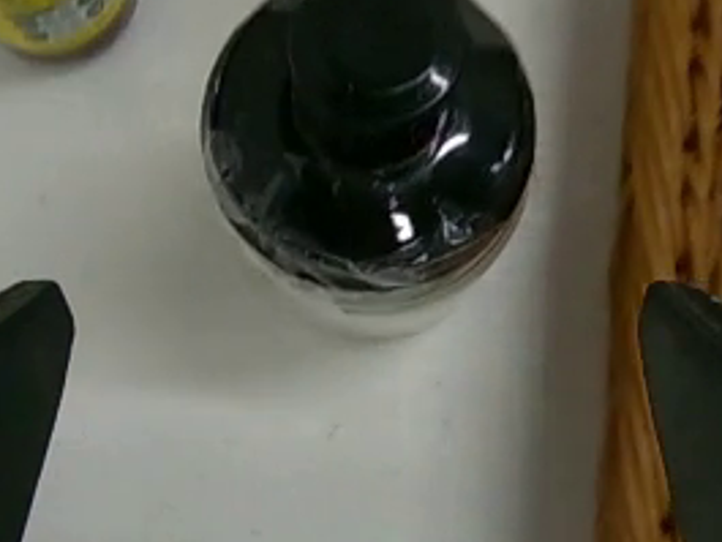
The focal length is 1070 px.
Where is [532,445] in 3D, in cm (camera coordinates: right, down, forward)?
(4.5, 4.5, 27.9)

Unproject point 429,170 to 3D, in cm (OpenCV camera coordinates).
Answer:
(1.1, -1.6, 16.8)

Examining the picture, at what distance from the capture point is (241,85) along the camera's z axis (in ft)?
0.572

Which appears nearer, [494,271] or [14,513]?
[14,513]

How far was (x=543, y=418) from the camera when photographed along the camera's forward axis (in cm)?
28.0

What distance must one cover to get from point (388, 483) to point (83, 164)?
0.118 m

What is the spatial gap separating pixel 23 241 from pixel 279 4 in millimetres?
140

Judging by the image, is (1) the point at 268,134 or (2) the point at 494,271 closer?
(1) the point at 268,134

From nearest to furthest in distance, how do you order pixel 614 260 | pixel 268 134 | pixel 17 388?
pixel 17 388 < pixel 268 134 < pixel 614 260

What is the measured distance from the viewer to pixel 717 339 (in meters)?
0.116

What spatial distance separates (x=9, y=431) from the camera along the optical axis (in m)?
0.132

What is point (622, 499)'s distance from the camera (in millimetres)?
229

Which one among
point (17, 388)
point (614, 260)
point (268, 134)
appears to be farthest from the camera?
point (614, 260)

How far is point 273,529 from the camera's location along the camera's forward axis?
0.909 ft

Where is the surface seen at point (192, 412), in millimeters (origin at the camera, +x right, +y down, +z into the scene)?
(-44, 36, 281)

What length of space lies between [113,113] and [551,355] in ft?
0.444

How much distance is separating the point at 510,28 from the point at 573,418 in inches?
4.24

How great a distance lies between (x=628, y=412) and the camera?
231 millimetres

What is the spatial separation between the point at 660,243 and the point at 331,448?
0.340 ft

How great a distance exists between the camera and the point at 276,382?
0.281m

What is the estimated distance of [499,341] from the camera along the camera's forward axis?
282 mm

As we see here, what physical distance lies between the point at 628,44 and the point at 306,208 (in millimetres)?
154
